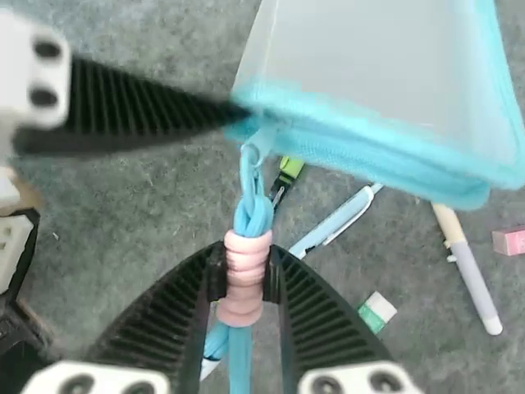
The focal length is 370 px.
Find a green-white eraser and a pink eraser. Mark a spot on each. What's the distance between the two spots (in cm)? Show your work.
Green-white eraser: at (376, 310), depth ≈ 25.4 cm
Pink eraser: at (509, 240), depth ≈ 26.1 cm
Gap in the image plane ≈ 10.6 cm
Depth gap = 26.1 - 25.4 = 0.7 cm
Straight-line distance = √(gap in the image plane² + depth gap²) = √(10.6² + 0.7²) = 10.6 cm
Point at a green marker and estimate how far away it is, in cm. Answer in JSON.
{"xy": [286, 171], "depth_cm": 24.9}
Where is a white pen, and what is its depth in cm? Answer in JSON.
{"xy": [469, 275], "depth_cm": 26.8}
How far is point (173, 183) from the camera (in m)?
0.25
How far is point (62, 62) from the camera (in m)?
0.08
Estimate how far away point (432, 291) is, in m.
0.27
